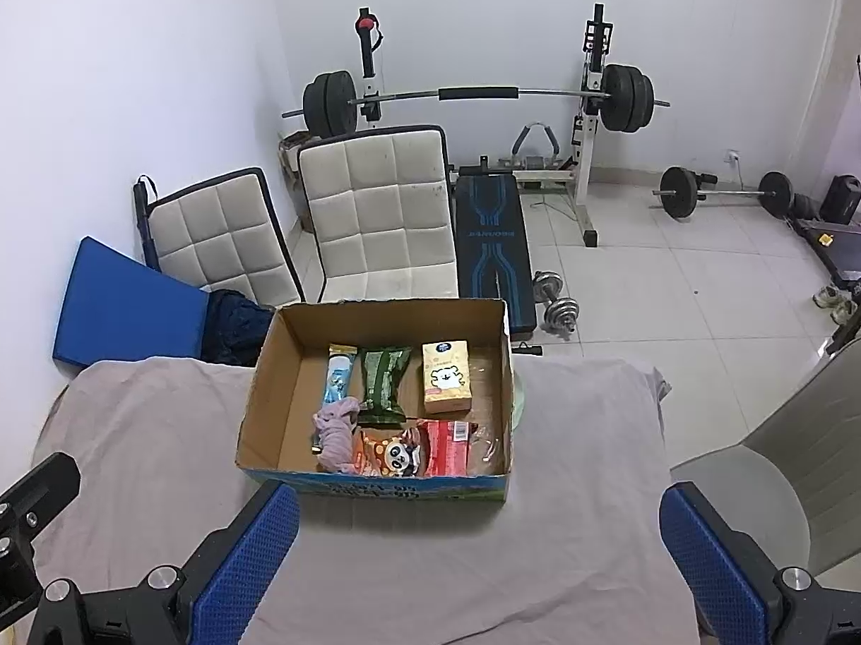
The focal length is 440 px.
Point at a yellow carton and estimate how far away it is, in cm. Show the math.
Location: (446, 378)
Edge pixels: (443, 341), (448, 413)
Span in the image = √((448 − 443)² + (413 − 341)²) = 72 px
Real span ≈ 9.6 cm
Depth = focal length × real span ÷ span in the image = 440 × 9.6 ÷ 72 = 58.7 cm
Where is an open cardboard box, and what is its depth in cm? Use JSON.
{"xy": [266, 403], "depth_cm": 52.2}
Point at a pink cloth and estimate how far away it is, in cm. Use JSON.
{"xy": [337, 435], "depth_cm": 51.4}
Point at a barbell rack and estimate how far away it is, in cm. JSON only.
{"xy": [482, 92], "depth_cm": 146.6}
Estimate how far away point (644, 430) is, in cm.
56.7
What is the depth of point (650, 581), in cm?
44.4
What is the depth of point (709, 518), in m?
0.087
